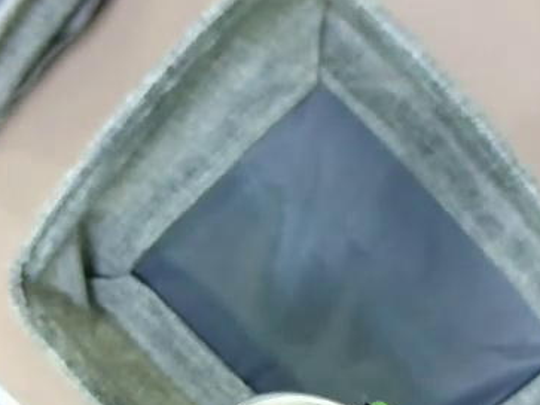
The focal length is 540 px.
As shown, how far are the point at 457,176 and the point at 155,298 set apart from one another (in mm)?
183

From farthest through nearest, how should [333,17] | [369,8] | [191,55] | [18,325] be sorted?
1. [18,325]
2. [333,17]
3. [191,55]
4. [369,8]

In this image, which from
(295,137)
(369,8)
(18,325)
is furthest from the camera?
(18,325)

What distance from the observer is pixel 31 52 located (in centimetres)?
28.0

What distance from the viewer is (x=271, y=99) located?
0.28 m

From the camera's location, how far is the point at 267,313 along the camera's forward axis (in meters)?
0.30

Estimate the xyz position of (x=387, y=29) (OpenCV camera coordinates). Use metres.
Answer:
(0.045, -0.068, 0.202)

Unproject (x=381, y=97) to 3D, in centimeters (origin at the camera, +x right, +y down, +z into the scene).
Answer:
(5.6, -5.4, 27.1)

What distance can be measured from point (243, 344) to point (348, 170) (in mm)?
116

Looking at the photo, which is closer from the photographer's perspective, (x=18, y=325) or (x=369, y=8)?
(x=369, y=8)

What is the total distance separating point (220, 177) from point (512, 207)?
154 millimetres

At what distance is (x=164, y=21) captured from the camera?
0.29 meters

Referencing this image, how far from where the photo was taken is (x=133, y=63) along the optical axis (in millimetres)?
299

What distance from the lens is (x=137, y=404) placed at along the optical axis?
0.27m

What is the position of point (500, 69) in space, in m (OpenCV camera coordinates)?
(0.120, -0.072, 0.262)

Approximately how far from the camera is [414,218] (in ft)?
0.91

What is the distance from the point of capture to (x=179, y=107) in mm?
270

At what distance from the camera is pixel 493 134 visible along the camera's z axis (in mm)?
199

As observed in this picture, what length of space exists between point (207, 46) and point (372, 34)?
0.237 feet

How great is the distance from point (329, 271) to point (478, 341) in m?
0.09

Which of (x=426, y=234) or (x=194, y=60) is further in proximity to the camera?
(x=426, y=234)

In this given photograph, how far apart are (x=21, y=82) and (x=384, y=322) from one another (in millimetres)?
251

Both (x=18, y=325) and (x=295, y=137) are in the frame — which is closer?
(x=295, y=137)
